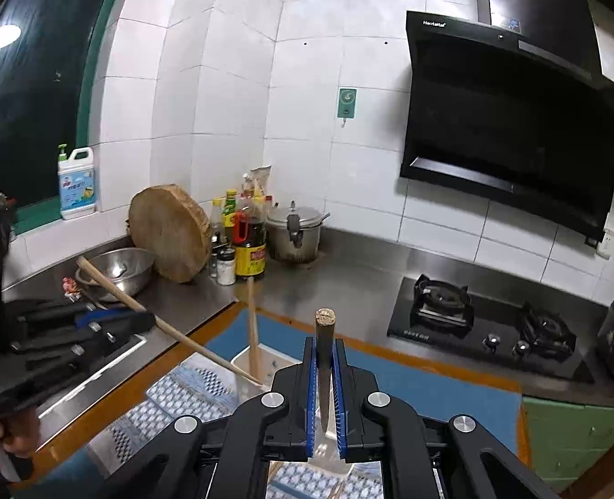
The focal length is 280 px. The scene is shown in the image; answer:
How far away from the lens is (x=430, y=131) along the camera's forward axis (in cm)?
84.7

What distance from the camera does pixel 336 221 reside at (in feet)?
3.843

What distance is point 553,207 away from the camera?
28.14 inches

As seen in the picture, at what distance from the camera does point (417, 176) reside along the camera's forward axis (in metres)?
0.927

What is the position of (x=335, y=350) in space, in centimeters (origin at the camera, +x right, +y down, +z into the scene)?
(1.1, 4.0, 10.6)

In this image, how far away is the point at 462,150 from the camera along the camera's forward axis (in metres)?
0.819

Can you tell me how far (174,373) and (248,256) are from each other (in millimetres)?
476

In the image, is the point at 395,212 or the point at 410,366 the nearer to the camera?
the point at 410,366

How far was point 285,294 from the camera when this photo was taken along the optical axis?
854 millimetres

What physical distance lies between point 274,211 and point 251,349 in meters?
0.777

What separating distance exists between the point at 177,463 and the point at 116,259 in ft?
3.282

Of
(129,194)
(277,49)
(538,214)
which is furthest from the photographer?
(277,49)

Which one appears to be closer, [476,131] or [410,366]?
[410,366]

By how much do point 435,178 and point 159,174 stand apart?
3.347 ft

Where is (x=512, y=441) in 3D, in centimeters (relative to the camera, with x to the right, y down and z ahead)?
(37.7, 34.2, 31.3)

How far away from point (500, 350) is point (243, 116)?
4.038 feet

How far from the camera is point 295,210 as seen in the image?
107.5 centimetres

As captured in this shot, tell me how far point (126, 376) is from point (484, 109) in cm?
126.9

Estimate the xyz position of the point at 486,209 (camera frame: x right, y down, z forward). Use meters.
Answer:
(0.676, -0.167, 0.893)

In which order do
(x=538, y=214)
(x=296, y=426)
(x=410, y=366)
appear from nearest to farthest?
(x=296, y=426), (x=410, y=366), (x=538, y=214)

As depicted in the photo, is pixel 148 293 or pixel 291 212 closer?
pixel 148 293

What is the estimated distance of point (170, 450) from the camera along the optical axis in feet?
0.159

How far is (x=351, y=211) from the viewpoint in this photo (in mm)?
1132
